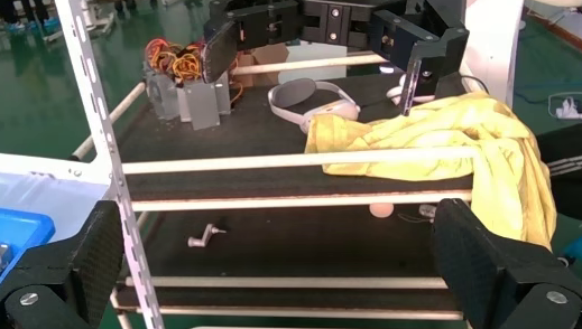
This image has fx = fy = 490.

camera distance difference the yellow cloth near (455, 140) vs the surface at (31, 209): 51.5 cm.
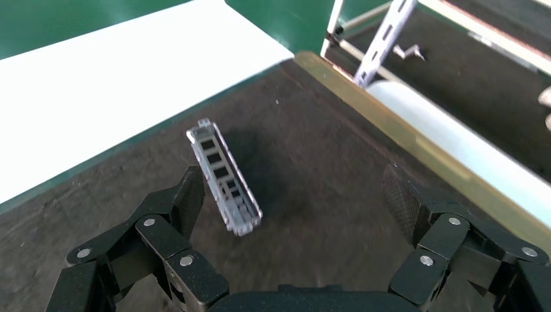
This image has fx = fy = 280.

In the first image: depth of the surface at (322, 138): 128.9 cm.
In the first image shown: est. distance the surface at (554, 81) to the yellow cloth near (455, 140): 289.8 cm.
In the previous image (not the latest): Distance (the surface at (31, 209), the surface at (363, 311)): 97.8 cm.
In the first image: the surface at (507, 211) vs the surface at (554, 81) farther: The surface at (554, 81).
